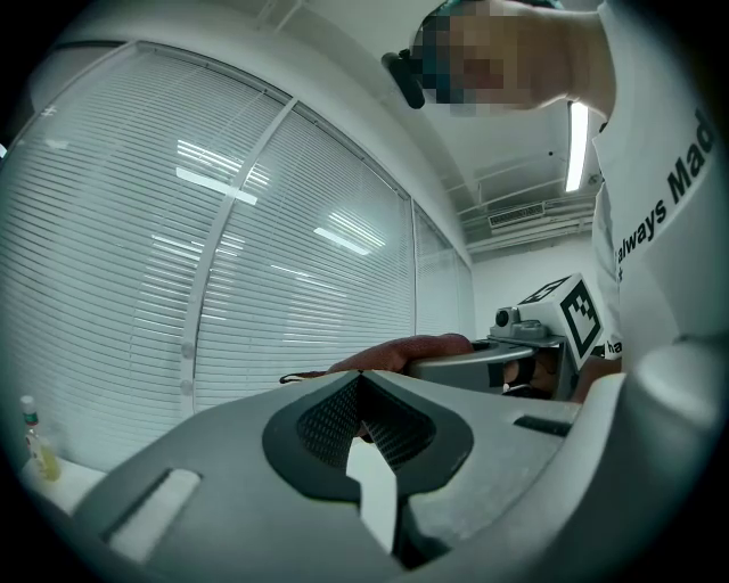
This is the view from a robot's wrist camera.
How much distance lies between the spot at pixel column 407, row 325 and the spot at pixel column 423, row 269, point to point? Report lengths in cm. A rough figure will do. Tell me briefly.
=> Somewhere around 49 centimetres.
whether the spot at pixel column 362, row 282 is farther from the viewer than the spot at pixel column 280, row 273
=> Yep.
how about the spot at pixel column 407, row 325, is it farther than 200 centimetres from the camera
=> Nope.
